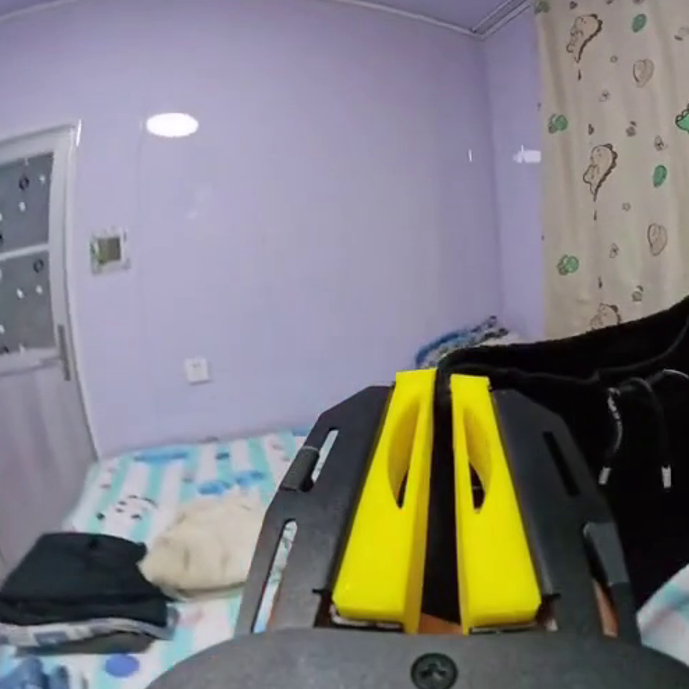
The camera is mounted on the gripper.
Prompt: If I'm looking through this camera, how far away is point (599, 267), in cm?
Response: approx. 196.3 centimetres

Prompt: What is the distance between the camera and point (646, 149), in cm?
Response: approx. 152.5 centimetres

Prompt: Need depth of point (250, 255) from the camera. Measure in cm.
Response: approx. 248.5 centimetres

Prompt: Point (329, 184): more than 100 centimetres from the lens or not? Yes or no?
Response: yes

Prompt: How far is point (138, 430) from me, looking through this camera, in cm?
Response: approx. 238.8 centimetres

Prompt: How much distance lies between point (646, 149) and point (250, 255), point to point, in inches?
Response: approx. 94.8 inches

